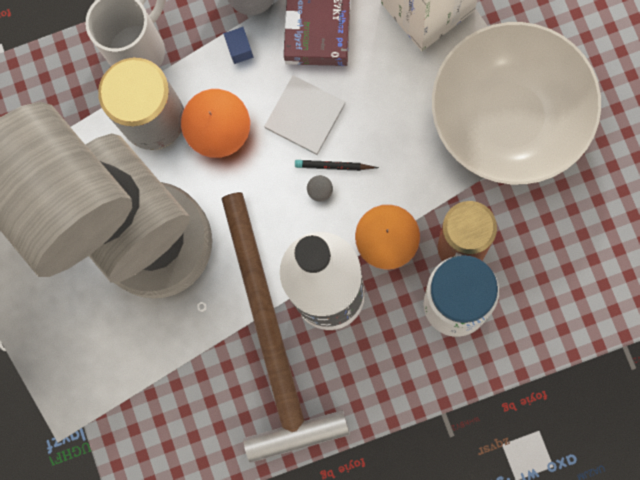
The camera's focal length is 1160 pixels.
Q1. Report the depth value at the tile near (305, 114).
a. 4.3 feet b. 2.1 feet c. 1.1 feet d. 0.5 feet
A1. a. 4.3 feet

Q2. how far apart the tile near (305, 114) and the hammer near (273, 351)
a. 0.9 feet b. 0.4 feet
A2. a. 0.9 feet

Q3. Less than 6 feet between the lens and the can near (467, 231)?
a. No b. Yes
A3. b. Yes

Q4. Not the pixel distance, the real one: how far is the surface at (129, 179) from the ball near (319, 188)?
a. 0.4 feet b. 0.9 feet
A4. b. 0.9 feet

Q5. How far does the surface at (129, 179) lie from the point of view of this shot?
a. 6.0 feet b. 3.4 feet
A5. b. 3.4 feet

Q6. How much is the distance from the surface at (513, 374) to the surface at (202, 214)?
a. 1.2 feet b. 0.6 feet c. 2.7 feet d. 5.9 feet
A6. a. 1.2 feet

Q7. Any idea how far the can near (467, 231) is from the surface at (544, 258)?
A7. 0.5 feet

